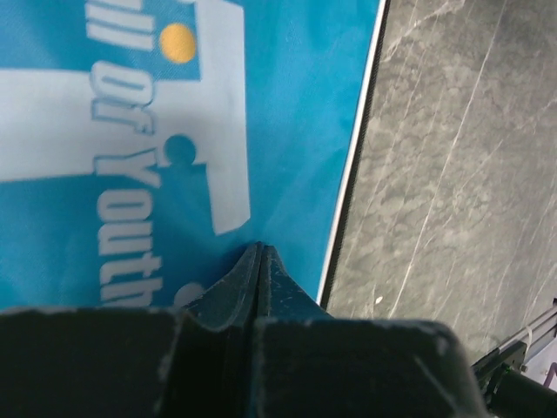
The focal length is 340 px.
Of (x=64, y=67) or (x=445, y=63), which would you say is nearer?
(x=64, y=67)

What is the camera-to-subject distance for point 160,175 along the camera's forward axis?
0.393 ft

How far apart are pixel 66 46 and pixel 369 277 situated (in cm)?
21.7

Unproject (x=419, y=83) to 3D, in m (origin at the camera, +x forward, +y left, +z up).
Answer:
(0.236, -0.099, 0.089)

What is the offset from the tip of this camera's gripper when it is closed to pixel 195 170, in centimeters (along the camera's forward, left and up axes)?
(-2.2, 2.5, 3.3)

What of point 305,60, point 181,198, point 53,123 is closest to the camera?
point 53,123

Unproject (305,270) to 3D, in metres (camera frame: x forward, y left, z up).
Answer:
(0.176, -0.014, -0.030)

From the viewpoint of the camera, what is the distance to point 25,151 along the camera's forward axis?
9.8 centimetres

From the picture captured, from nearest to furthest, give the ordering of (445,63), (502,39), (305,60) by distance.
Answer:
(305,60), (445,63), (502,39)

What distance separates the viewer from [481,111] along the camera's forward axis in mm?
298

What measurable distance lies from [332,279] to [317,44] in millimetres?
138

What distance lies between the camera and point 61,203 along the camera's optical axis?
4.13 inches

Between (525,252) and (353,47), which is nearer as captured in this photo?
(353,47)

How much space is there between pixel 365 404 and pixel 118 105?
111mm

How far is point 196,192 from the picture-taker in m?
0.129

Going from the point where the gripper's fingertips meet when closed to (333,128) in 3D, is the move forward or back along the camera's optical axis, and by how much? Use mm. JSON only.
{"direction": "forward", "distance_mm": 21}

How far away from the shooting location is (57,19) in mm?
99

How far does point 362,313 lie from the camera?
249mm

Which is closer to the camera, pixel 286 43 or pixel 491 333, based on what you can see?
pixel 286 43

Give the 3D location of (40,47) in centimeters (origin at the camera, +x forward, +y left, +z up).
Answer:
(9.8, 6.9, 4.8)

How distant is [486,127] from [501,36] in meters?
0.077

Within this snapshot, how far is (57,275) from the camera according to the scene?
10.8 cm

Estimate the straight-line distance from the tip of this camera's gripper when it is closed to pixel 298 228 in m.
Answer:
0.025

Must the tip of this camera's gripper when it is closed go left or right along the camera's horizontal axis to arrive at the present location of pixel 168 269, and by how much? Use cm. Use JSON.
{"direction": "left", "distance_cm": 3.5}

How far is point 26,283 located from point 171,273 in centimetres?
4.5

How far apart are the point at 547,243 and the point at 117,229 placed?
0.598 metres

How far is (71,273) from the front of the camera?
0.361 feet
